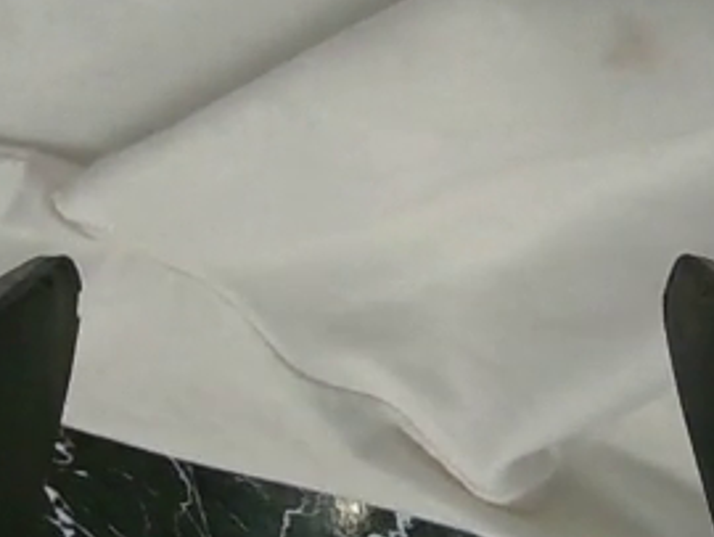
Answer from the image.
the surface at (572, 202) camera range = 23.7 centimeters
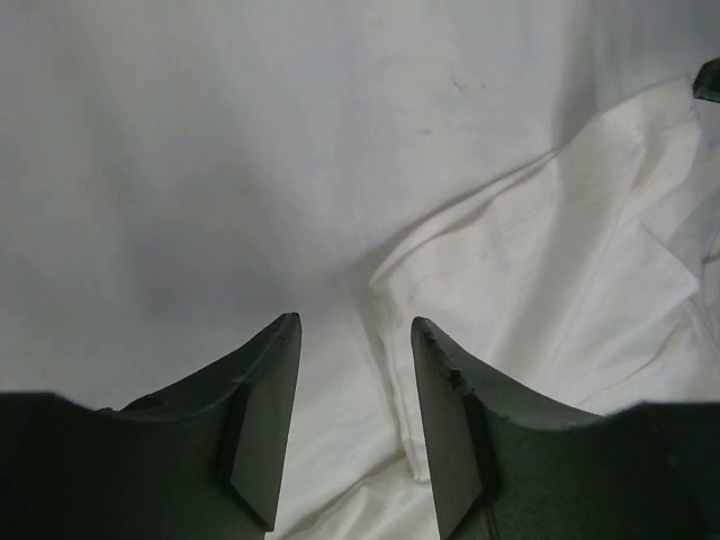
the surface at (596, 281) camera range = 24.2 centimeters
